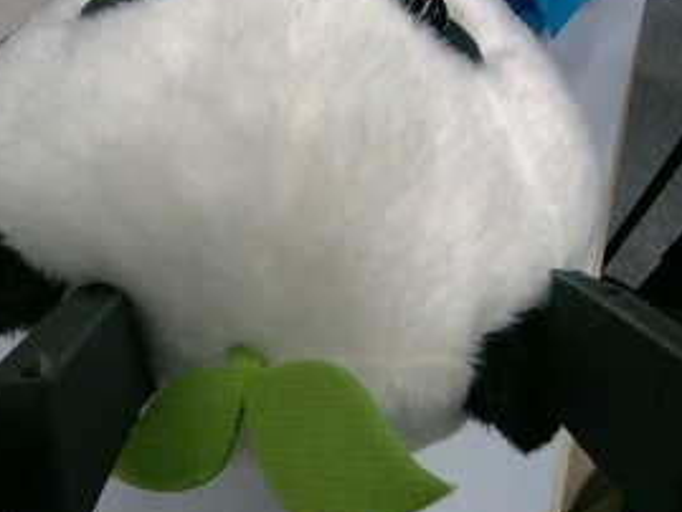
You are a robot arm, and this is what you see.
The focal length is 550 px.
Find the depth of pixel (87, 297). (Unit: centimeters) Format: JSON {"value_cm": 8.1}
At what distance from the camera does pixel (518, 269) appear in centimeters? Format: JSON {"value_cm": 8.7}
Let me know the depth of pixel (64, 449). (Unit: centimeters) Format: JSON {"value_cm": 6.2}
what is distance of the green felt leaf seen at (290, 434) to the camera
(Unit: centimeters) Format: JSON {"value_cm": 8.0}
Distance from pixel (64, 449) to the green felt leaf seen at (290, 434) in centimeters? Format: JSON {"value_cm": 3.1}
How far from the camera would you say pixel (155, 211) is in centimeters? Format: JSON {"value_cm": 7.8}
Say the depth of pixel (77, 381). (Unit: centimeters) Format: JSON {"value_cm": 6.6}
